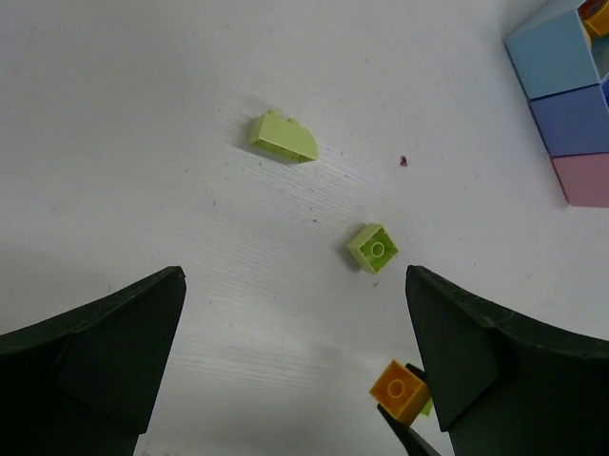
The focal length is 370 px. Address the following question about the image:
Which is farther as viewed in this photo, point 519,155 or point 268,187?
point 519,155

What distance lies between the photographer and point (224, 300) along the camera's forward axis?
29.1 cm

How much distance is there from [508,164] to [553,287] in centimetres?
17.5

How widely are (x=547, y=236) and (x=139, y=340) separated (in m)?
0.48

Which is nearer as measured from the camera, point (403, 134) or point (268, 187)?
point (268, 187)

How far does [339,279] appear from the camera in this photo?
0.33 m

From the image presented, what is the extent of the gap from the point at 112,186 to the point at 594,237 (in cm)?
56.2

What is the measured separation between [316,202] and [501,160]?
0.23 meters

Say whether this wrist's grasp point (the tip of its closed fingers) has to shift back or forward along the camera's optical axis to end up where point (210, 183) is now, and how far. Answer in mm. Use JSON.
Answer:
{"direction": "forward", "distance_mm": 129}

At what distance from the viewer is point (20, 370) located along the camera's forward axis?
6.6 cm

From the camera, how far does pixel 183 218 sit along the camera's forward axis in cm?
27.3

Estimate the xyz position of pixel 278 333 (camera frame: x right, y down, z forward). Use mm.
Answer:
(-24, 85, 313)

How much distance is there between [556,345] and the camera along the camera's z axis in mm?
69

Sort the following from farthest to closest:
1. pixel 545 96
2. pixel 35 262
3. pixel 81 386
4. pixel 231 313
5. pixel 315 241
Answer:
pixel 545 96 → pixel 315 241 → pixel 231 313 → pixel 35 262 → pixel 81 386

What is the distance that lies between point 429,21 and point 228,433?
40.8cm

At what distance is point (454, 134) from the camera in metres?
0.37

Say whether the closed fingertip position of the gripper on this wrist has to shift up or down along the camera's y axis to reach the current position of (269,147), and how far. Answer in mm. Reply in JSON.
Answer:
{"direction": "up", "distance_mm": 81}

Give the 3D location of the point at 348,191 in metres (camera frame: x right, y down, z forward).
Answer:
(0.036, -0.037, 0.328)

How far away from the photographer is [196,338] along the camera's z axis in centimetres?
28.5

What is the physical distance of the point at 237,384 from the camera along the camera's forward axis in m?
0.30

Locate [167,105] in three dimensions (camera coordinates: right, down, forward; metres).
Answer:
(-0.098, -0.090, 0.261)

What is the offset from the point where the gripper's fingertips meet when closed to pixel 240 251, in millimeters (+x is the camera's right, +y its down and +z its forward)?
(-47, -2, 143)

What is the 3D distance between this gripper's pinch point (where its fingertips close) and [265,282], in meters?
0.16

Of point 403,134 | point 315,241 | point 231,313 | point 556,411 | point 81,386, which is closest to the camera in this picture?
point 556,411

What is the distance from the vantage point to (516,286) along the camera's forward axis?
1.414ft

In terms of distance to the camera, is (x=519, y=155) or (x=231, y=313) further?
(x=519, y=155)

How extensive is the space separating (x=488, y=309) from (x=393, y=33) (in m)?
0.31
